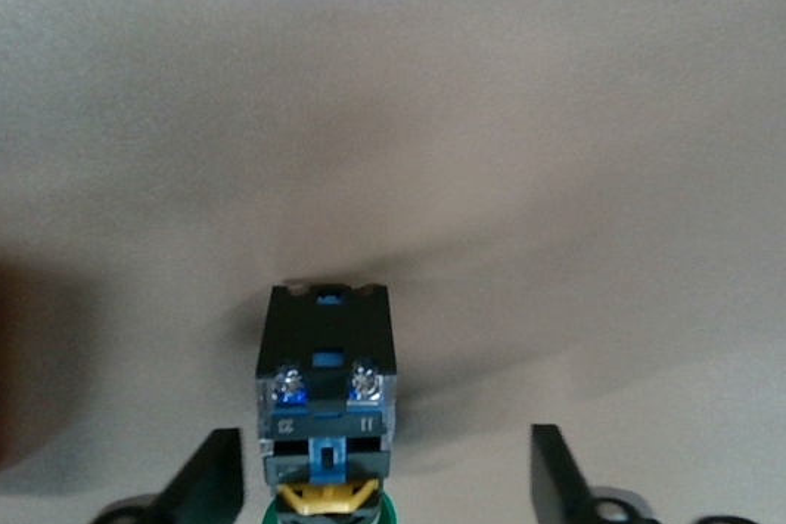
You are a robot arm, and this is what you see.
The gripper-frame vertical offset from the gripper line to the green-capped button at <328, 363> comes out to 1.5 in up.
Horizontally, the green-capped button at <328, 363> is offset from the gripper to the left.
From where the picture was taken, the green-capped button at <328, 363> is about 4.8 in away.
